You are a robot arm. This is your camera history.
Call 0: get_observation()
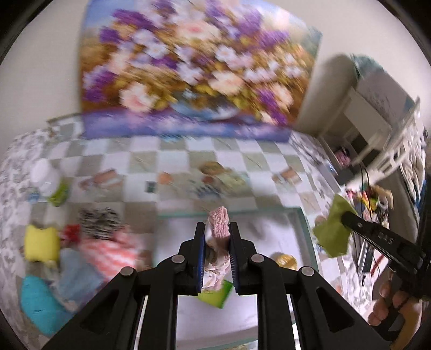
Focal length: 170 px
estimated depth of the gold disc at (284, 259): 26.9 cm
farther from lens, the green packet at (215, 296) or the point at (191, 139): the point at (191, 139)
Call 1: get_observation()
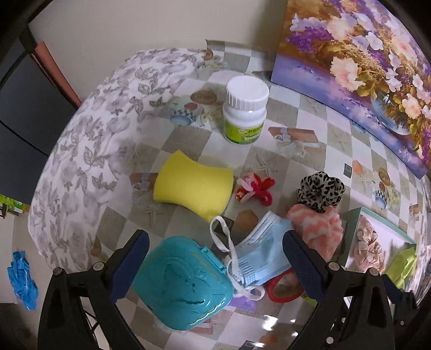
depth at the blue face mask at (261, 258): 15.1 cm
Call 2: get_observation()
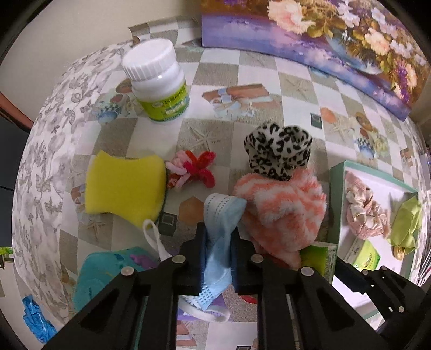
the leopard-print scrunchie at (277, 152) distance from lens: 10.6 cm
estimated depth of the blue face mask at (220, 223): 10.9 cm
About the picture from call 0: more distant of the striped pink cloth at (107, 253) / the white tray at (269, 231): the white tray
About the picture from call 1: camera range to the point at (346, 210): 21.2 cm
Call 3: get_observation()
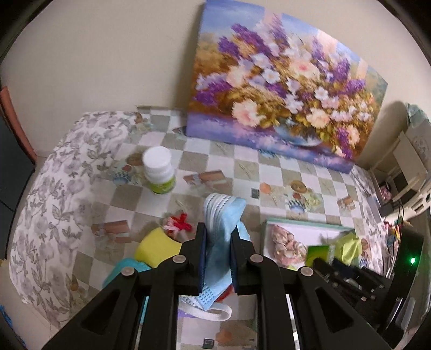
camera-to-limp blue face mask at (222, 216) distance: 10.2 cm
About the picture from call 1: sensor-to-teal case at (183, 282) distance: 12.0 cm
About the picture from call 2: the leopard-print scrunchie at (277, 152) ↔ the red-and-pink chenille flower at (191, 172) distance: 9.0 cm
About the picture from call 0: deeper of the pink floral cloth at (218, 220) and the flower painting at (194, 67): the flower painting
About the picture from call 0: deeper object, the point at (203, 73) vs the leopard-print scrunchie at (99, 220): the point at (203, 73)
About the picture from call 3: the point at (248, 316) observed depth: 23.4 cm
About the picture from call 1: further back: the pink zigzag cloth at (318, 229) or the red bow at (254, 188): the red bow
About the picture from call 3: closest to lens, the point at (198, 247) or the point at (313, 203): the point at (198, 247)
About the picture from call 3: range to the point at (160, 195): 34.6 cm
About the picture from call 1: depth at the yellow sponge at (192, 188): 20.5 cm
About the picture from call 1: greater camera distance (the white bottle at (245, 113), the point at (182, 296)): the white bottle at (245, 113)
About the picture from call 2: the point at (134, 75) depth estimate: 11.0 cm
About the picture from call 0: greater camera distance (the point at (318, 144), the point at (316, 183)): the point at (318, 144)
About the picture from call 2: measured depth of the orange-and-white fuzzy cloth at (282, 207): 10.1 cm
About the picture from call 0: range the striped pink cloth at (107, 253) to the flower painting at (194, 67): 38.0 cm
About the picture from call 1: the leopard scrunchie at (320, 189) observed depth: 15.1 cm
